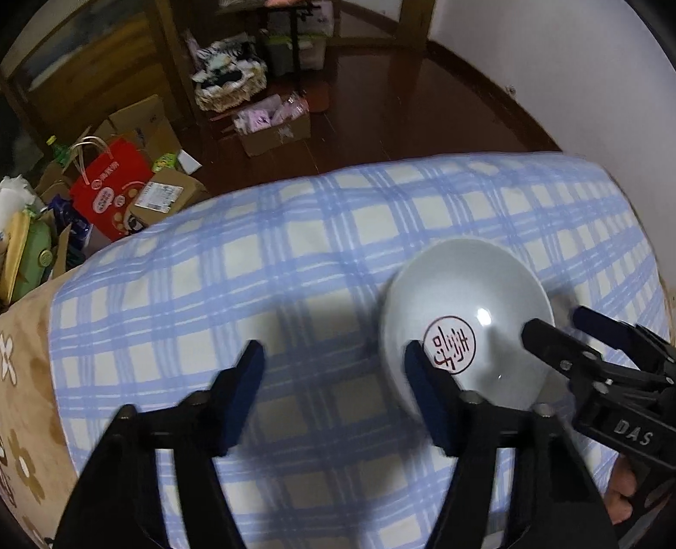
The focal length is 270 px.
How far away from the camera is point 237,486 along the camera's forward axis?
5.09 inches

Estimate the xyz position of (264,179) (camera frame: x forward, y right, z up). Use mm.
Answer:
(753, -223, 290)

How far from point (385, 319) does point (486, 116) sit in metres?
1.46

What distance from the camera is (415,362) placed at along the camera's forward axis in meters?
0.10

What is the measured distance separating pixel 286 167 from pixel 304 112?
19.4 cm

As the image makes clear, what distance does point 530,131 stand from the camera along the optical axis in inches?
38.31

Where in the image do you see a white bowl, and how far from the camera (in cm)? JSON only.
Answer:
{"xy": [466, 323], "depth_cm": 16.9}

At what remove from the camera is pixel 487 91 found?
1108mm

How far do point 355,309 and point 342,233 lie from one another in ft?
0.18

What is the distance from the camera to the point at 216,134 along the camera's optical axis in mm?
793

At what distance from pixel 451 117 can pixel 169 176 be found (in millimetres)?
1153

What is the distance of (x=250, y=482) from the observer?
0.431 ft

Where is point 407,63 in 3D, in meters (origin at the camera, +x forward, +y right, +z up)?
(1.199, 0.428, 1.284)

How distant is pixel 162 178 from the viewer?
538mm

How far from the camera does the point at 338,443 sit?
0.14m

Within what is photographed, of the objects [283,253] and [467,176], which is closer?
[283,253]

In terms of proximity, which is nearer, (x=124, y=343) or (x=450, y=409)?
(x=450, y=409)

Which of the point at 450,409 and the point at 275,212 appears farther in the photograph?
the point at 275,212
